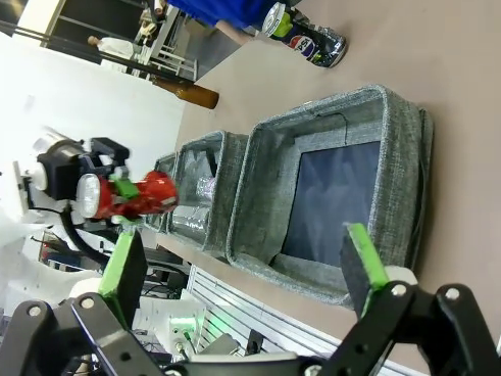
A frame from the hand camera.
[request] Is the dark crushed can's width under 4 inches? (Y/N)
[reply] Y
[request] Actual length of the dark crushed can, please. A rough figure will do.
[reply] 5 inches
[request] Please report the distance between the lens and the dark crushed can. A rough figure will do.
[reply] 22 inches
